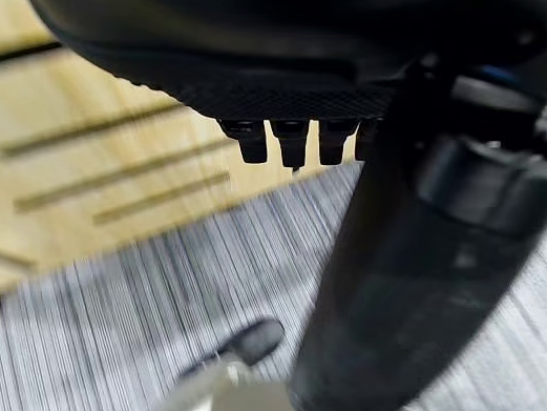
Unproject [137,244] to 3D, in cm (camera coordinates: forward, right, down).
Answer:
(67.9, -26.9, 7.7)

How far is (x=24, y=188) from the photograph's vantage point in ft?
1.185

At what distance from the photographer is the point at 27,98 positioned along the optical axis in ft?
0.884

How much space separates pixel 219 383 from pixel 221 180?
1.368 feet

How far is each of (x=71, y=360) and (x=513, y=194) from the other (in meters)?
0.741

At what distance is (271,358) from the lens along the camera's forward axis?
0.610m

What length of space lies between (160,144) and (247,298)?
0.377 metres

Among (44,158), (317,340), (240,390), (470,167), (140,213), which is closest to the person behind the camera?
(470,167)

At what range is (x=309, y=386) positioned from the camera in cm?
8.1

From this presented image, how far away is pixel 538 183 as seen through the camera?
4.3 centimetres

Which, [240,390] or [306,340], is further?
[240,390]

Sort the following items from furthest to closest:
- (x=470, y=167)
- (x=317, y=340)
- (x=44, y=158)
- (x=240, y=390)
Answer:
1. (x=44, y=158)
2. (x=240, y=390)
3. (x=317, y=340)
4. (x=470, y=167)

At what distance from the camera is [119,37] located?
0.058m

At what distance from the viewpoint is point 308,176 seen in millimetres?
719

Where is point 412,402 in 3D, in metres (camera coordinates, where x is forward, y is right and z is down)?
(0.071, 0.032, 0.046)

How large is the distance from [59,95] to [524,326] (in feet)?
2.787

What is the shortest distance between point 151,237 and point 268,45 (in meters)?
0.684

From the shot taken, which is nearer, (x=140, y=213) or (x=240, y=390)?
(x=240, y=390)

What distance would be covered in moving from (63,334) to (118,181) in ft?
1.272

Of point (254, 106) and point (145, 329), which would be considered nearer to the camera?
point (254, 106)

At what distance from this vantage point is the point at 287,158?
0.524 ft

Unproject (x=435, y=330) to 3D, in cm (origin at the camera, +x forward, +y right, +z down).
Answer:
(5.9, 3.2, 2.4)

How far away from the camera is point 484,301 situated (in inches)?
2.14
